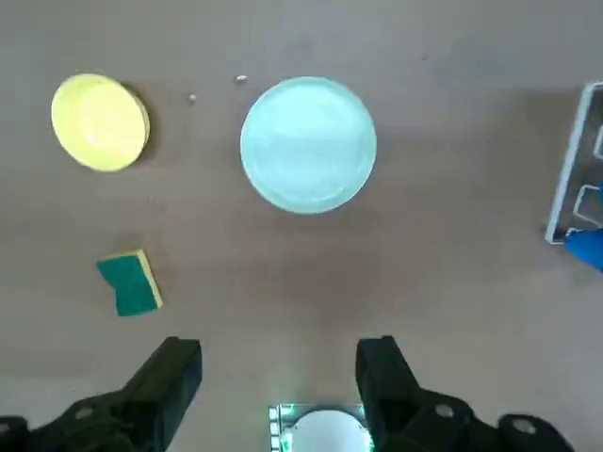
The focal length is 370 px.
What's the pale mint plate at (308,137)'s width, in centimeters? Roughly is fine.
Approx. 18 centimeters
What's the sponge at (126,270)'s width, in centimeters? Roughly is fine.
Approx. 6 centimeters
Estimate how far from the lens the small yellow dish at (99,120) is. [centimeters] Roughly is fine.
Approx. 50 centimeters
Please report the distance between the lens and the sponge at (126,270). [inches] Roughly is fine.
Approx. 22 inches
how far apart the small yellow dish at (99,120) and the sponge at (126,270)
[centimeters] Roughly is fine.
Approx. 22 centimeters
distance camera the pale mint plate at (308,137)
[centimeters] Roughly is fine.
Approx. 50 centimeters
